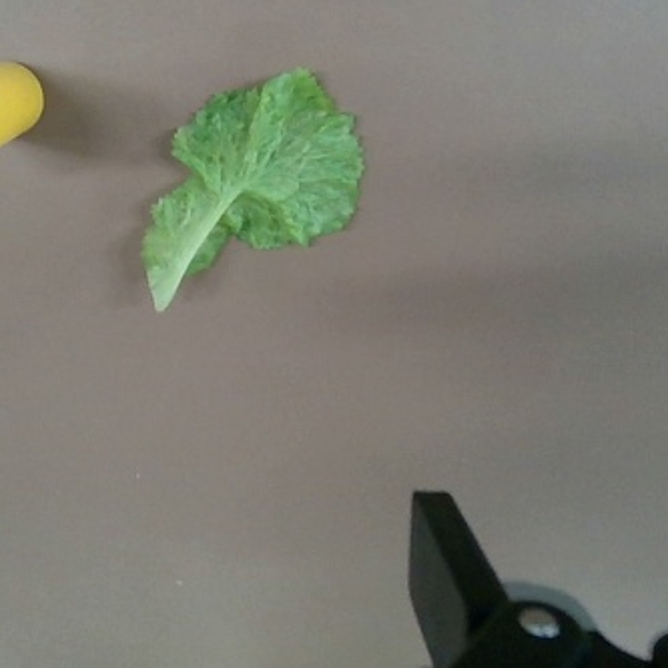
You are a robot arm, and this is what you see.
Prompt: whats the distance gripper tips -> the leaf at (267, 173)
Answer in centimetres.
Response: 34 centimetres

